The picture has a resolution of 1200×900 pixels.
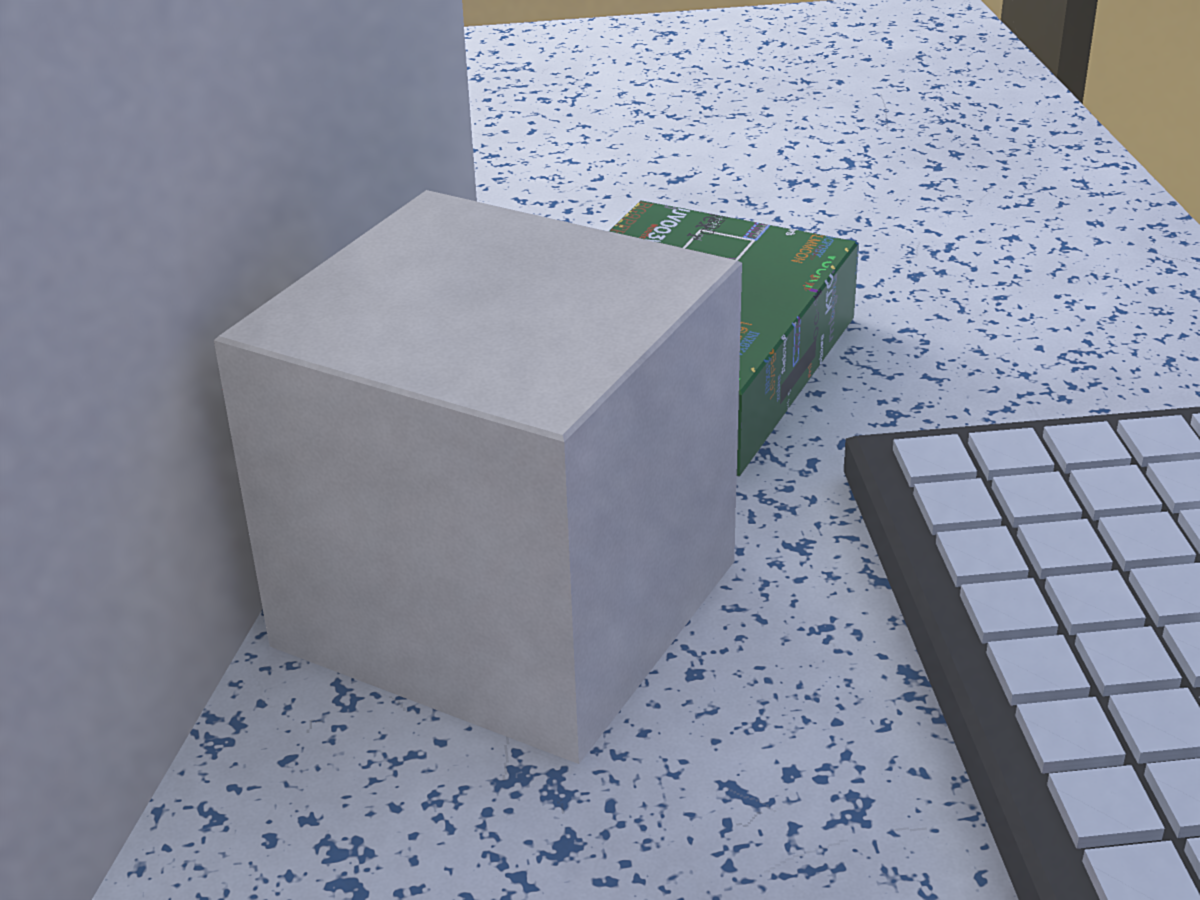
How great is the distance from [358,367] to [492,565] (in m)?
0.046

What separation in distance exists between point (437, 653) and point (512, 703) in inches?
0.75

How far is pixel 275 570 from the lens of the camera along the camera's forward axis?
35.7 cm

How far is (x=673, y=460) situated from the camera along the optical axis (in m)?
0.343

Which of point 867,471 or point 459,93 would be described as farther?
point 459,93

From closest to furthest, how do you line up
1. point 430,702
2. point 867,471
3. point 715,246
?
point 430,702 < point 867,471 < point 715,246

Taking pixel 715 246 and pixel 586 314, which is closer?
pixel 586 314

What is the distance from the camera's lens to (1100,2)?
2.825m

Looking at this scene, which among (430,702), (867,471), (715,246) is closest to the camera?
(430,702)

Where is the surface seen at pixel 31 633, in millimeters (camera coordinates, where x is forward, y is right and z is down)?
(283, -97, 31)

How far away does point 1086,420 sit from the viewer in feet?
1.364

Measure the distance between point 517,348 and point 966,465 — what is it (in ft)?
0.428

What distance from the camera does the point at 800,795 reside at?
0.332 m

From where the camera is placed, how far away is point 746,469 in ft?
1.398

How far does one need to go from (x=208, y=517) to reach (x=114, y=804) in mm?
63

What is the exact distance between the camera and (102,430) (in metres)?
0.301

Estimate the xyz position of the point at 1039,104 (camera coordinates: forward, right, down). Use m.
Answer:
(0.617, 0.164, -0.129)

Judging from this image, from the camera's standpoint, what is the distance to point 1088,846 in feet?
0.985

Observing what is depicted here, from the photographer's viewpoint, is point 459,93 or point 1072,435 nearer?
point 1072,435

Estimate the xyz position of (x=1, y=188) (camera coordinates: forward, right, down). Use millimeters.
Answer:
(261, -94, -41)

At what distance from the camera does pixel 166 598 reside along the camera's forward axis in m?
0.334

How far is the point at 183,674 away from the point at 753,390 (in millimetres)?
157

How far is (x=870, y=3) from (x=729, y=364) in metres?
0.405
